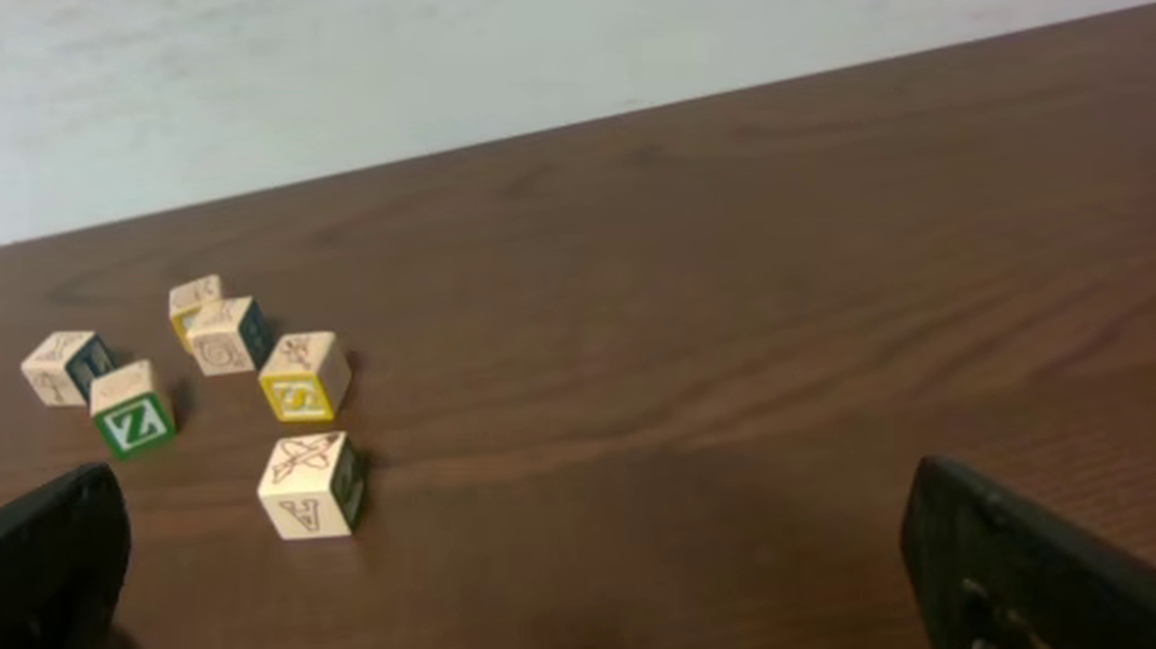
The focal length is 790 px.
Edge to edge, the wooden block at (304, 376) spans 0.042 m.
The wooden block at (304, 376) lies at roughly 0.367 m from the camera.
